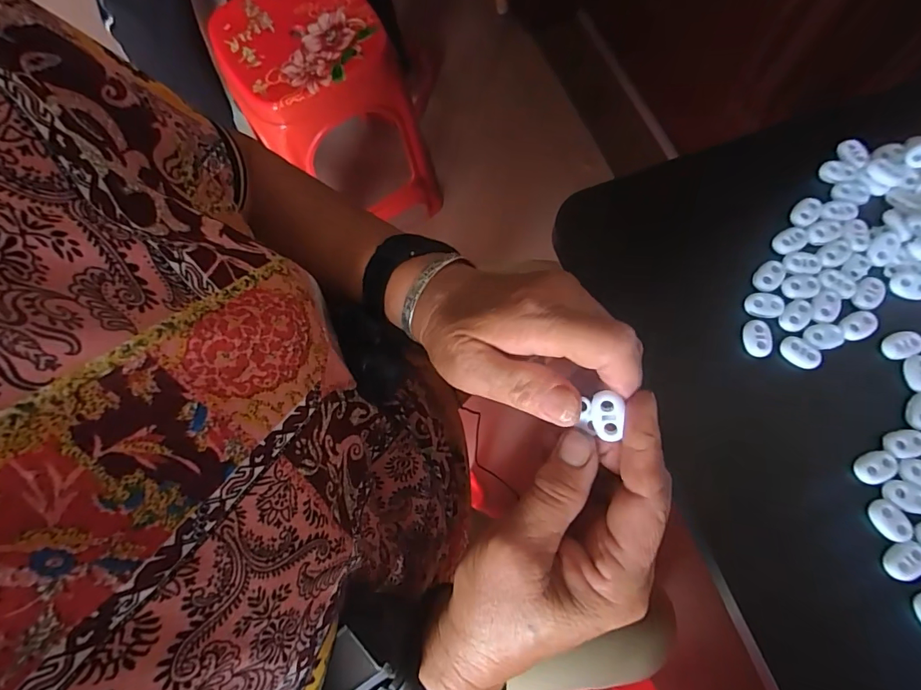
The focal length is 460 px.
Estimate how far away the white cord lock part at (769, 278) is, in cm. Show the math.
Edges: (752, 276), (785, 276)
Actual size ≈ 2.1 cm
Size in pixels = 785 - 752 = 33 px
Distance from the camera = focal length × actual size / size in pixels = 460 × 2.1 / 33 = 29.3 cm
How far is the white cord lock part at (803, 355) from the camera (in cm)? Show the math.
Edges: (781, 341), (818, 366)
Actual size ≈ 2.7 cm
Size in pixels = √((818 - 781)² + (366 - 341)²) = 45 px
Distance from the camera = focal length × actual size / size in pixels = 460 × 2.7 / 45 = 27.6 cm
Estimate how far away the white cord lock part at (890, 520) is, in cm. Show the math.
Edges: (869, 504), (910, 539)
Actual size ≈ 2.9 cm
Size in pixels = √((910 - 869)² + (539 - 504)²) = 54 px
Distance from the camera = focal length × actual size / size in pixels = 460 × 2.9 / 54 = 24.7 cm
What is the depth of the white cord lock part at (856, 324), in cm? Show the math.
Edges: (842, 332), (876, 318)
Actual size ≈ 2.3 cm
Size in pixels = √((876 - 842)² + (332 - 318)²) = 37 px
Distance from the camera = focal length × actual size / size in pixels = 460 × 2.3 / 37 = 28.6 cm
